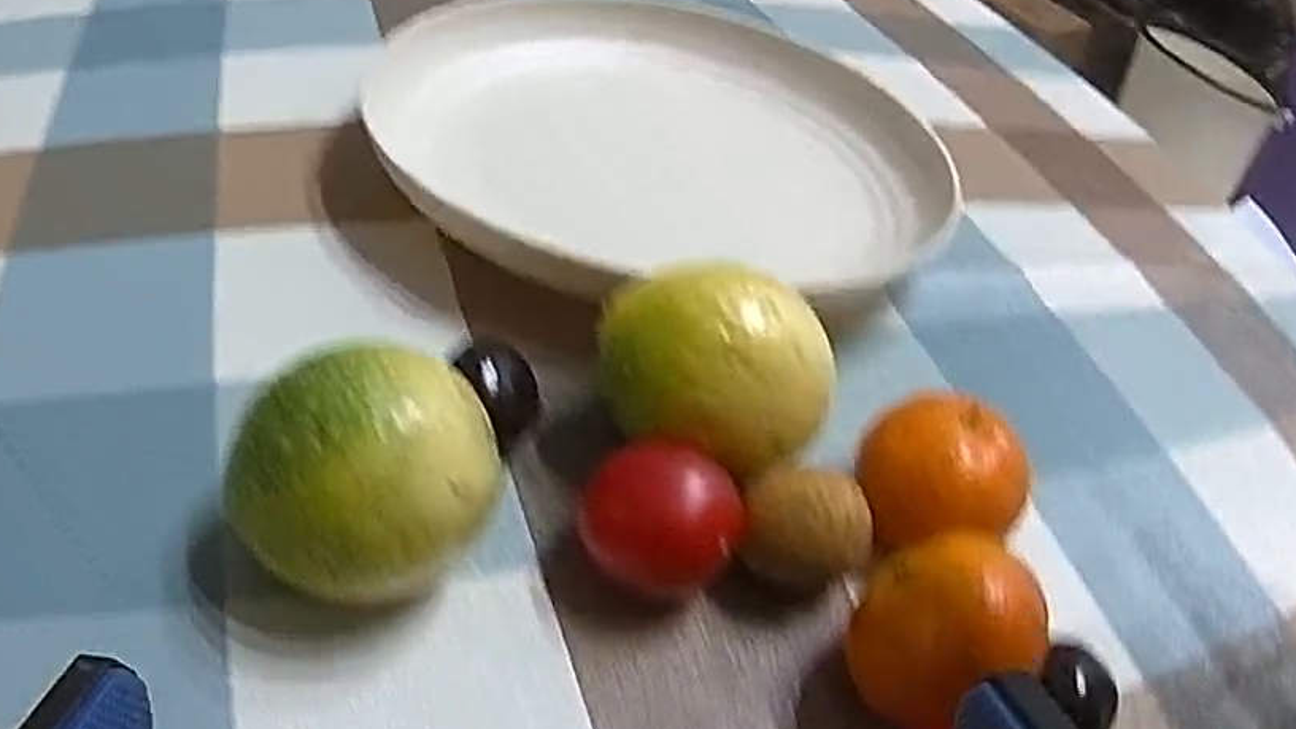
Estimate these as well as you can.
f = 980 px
If this picture were rotated 180 degrees, would the orange at (950, 613) end up to the right or left of the red tomato at (658, 520)? Format: JSON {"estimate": "left"}
If this photo were flipped top-to-bottom, which side of the red tomato at (658, 520) would the greener round fruit at (358, 477) be on: right or left? Format: JSON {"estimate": "left"}
Suppose the arm on whichever side of the frame is closer handles the greener round fruit at (358, 477). Is that the left-side arm? Format: JSON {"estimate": "yes"}
